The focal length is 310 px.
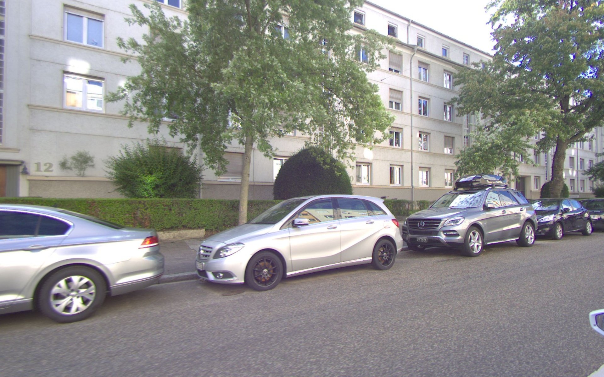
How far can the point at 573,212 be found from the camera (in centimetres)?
1157

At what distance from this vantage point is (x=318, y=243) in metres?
5.58

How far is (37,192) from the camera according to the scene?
13707mm

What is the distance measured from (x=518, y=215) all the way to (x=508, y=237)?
2.58 feet

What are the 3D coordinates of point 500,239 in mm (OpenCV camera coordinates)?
(5398, 1297, 8529)

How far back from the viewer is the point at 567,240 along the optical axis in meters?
10.2

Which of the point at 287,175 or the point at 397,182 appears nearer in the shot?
the point at 287,175

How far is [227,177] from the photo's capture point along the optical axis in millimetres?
18312

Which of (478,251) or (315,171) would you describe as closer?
(478,251)

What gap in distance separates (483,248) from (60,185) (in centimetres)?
1717

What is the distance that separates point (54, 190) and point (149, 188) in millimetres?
6176

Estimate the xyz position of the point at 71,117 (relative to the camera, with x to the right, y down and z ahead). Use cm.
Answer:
(-1079, -327, 1435)

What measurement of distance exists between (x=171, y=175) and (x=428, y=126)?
23508mm

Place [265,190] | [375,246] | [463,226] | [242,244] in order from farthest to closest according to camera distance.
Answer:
1. [265,190]
2. [463,226]
3. [375,246]
4. [242,244]

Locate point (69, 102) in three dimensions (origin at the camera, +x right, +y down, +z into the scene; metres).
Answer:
(-11.23, -4.06, 14.79)

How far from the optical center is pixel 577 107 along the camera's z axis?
21.7 metres

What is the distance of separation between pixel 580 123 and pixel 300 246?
2693 cm

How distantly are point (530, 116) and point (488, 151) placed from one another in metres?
2.60

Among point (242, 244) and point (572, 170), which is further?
point (572, 170)

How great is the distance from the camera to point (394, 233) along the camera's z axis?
6.68 meters

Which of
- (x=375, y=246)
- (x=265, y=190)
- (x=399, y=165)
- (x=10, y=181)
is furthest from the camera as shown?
(x=399, y=165)

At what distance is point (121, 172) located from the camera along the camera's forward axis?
11.1 m

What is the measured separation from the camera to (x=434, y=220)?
315 inches
